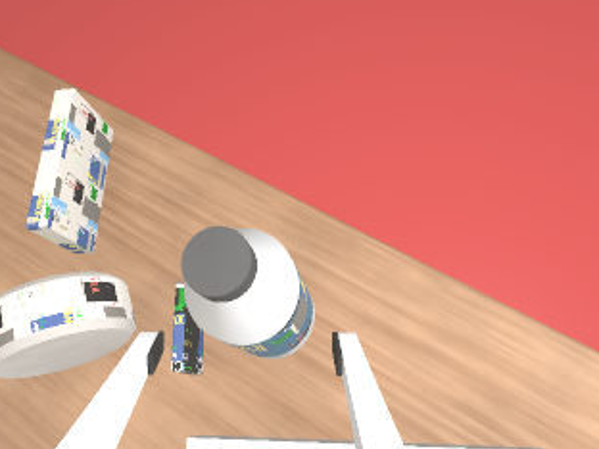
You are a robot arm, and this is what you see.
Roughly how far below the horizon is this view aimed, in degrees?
70 deg.

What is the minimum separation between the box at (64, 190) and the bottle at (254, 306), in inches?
4.4 inches.

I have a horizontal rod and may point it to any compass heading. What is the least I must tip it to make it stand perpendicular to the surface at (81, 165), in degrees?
0 deg.

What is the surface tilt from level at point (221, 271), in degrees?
0 deg.

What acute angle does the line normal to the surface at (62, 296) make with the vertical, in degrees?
32 deg.

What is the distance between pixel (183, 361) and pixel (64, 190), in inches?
5.4 inches.

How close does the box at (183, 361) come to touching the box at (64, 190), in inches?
3.3 inches.

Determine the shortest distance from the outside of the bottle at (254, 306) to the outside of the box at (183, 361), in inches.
0.7 inches.

